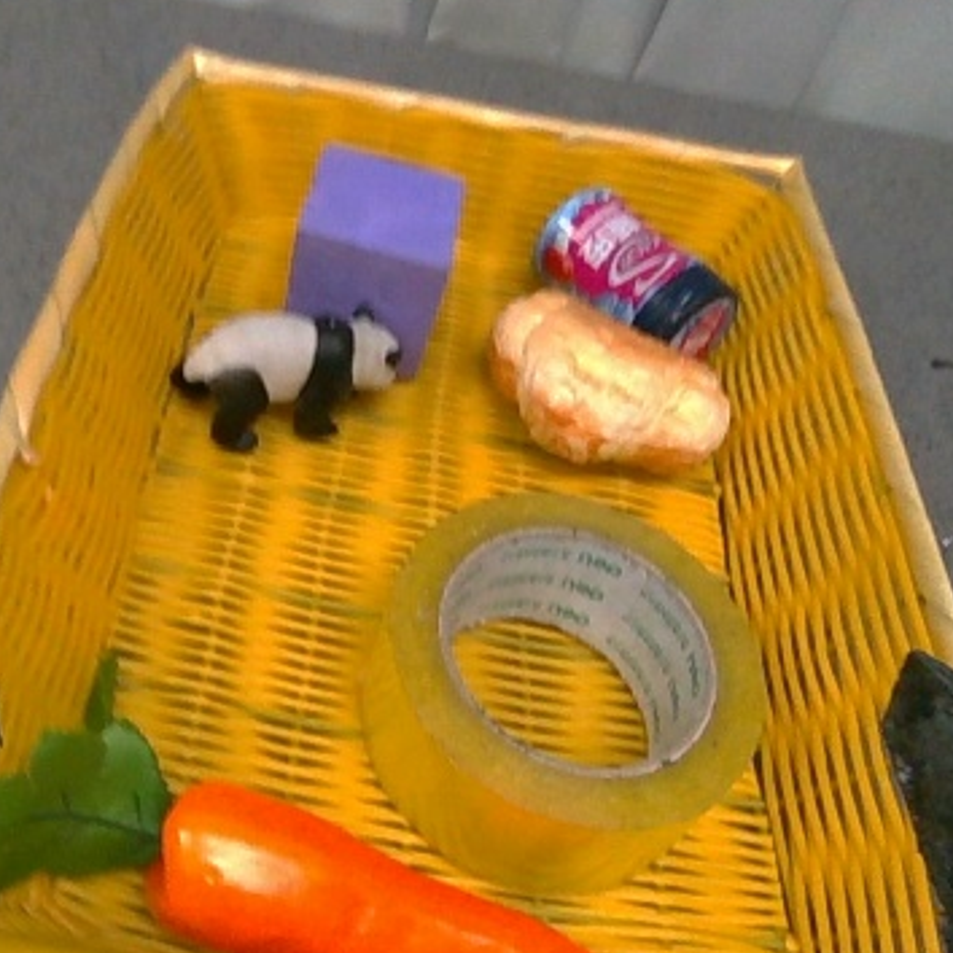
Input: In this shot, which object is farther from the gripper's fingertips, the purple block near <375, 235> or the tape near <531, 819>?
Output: purple block
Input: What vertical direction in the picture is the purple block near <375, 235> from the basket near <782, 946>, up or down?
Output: up
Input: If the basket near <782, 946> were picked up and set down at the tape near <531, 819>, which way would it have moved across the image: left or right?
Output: left
